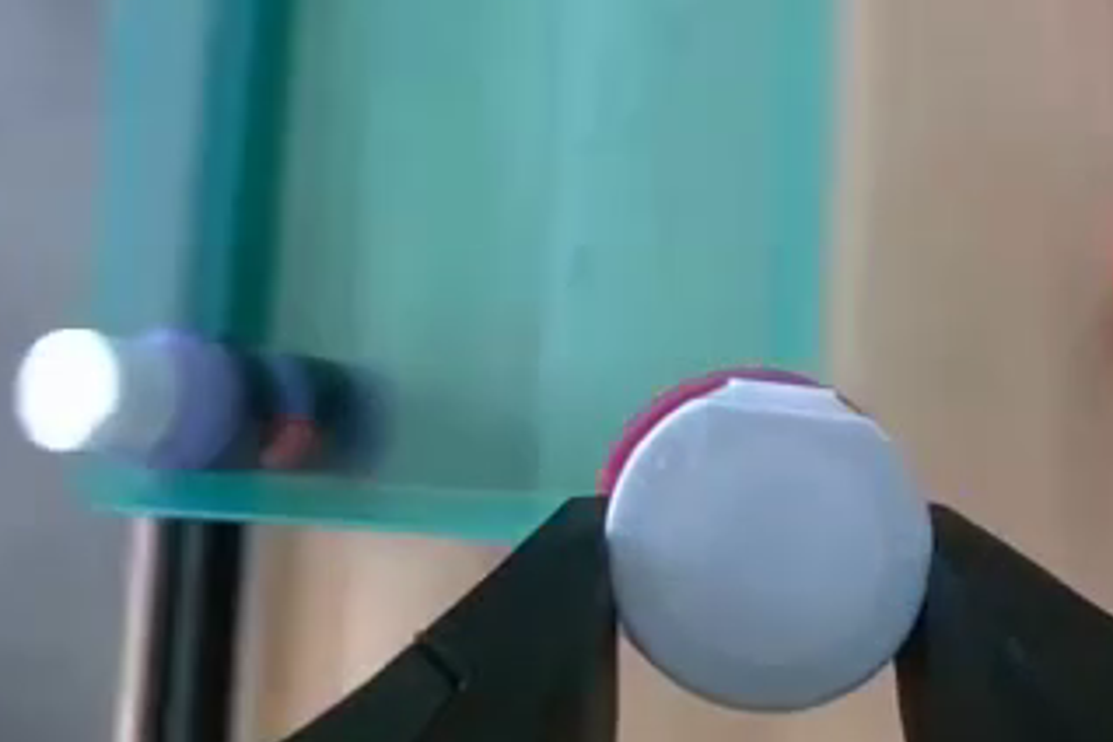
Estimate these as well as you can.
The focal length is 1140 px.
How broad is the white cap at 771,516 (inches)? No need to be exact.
1 inch.
